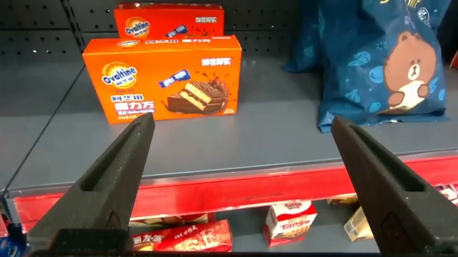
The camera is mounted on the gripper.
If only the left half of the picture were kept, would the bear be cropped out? yes
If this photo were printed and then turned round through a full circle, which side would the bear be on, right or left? right
